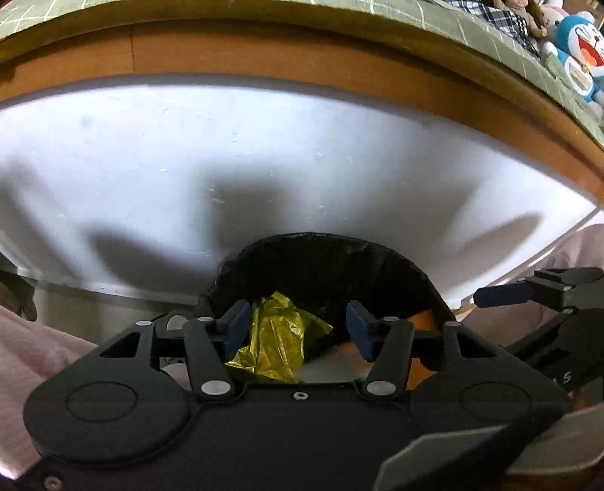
Operator: Please report the distance between the lens and the spot at pixel (207, 202). (Unit: m)
Robot: 0.314
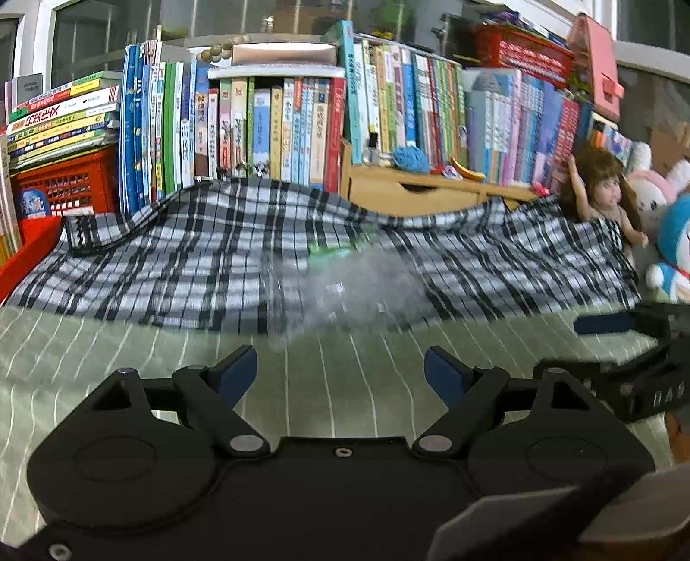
Operator: Please report the distance between the lens and the spot at pixel (486, 296). (Unit: m)
Robot: 0.367
